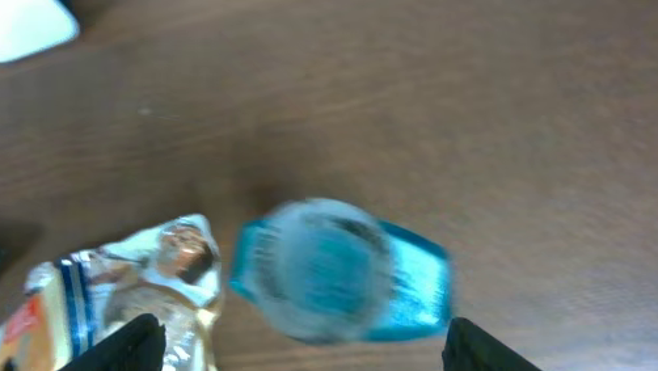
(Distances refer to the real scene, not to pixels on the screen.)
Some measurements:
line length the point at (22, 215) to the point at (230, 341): 18.3 cm
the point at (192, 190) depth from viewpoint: 28.4 cm
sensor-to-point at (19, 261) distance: 29.0 cm
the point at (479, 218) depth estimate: 25.8 cm
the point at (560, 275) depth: 24.6 cm
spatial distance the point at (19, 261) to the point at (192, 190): 13.9 cm
